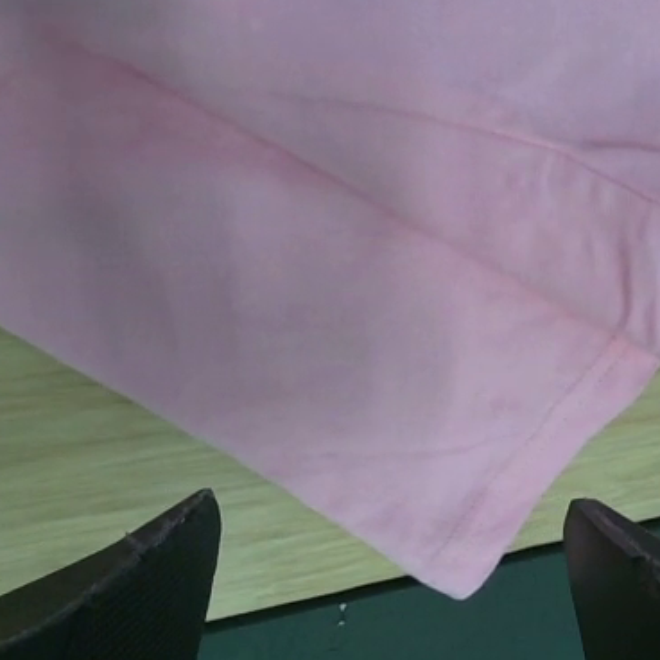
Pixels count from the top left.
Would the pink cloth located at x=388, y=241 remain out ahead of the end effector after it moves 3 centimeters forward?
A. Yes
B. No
A. Yes
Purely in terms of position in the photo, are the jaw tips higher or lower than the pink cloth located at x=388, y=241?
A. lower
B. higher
A. lower
